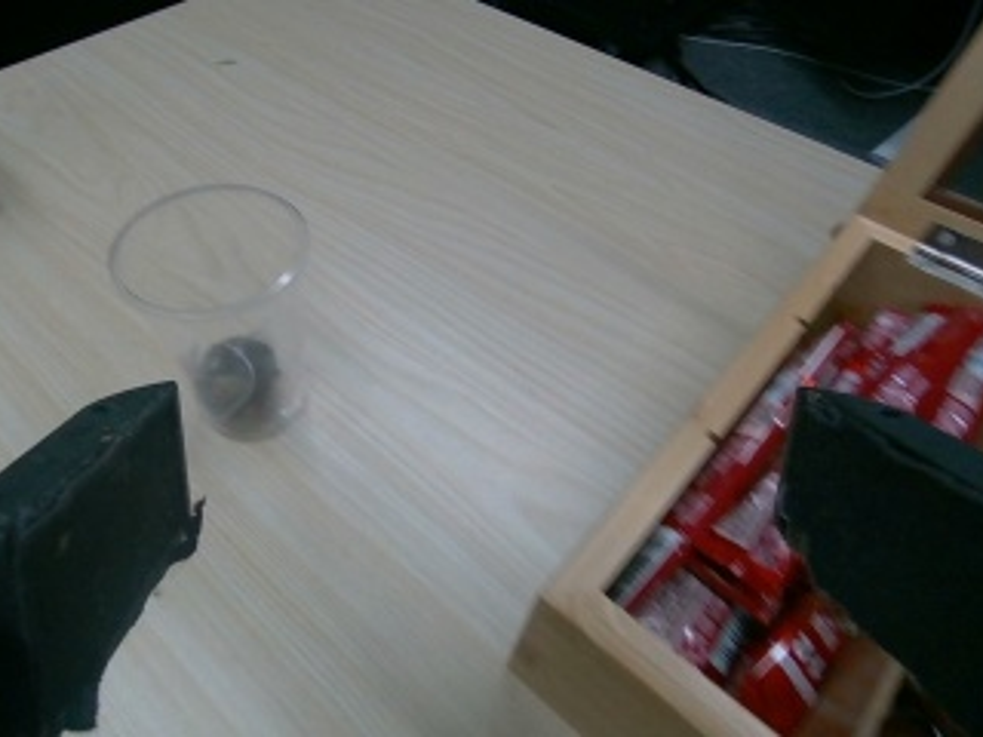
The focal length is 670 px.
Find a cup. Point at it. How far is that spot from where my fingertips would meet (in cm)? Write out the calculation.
Where the fingertips would meet: pixel (472, 407), depth ≈ 11.2 cm
Cup: pixel (210, 250), depth ≈ 27.8 cm
Ahead = object depth − fingertip depth = 27.8 − 11.2 = 16.6 cm
Right of the fingertips ≈ -9.6 cm
Down from the fingertips ≈ -5.6 cm
Distance = √(ahead² + right² + down²) = √(16.6² + (-9.6)² + (-5.6)²) = 20.0 cm
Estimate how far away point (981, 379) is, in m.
0.235
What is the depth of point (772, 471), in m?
0.218
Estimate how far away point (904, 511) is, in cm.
7.0
